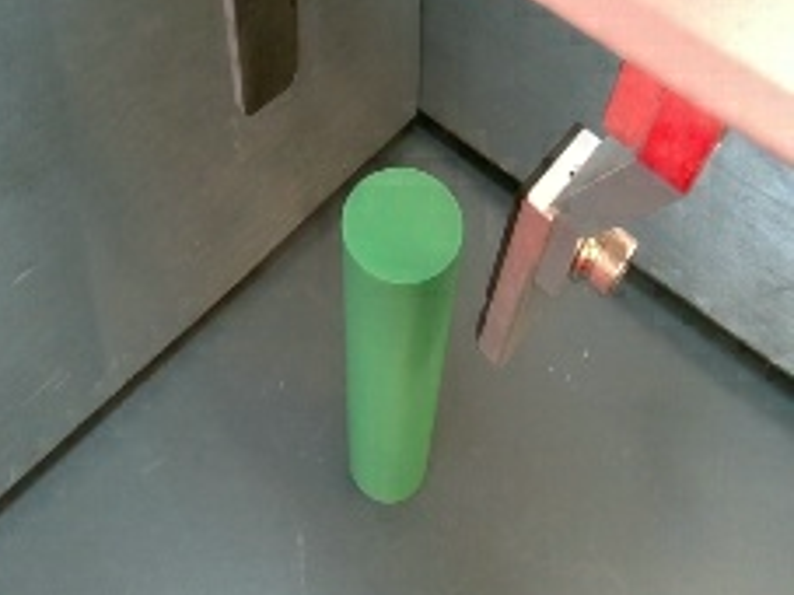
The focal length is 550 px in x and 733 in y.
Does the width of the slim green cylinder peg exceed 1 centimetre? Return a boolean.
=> True
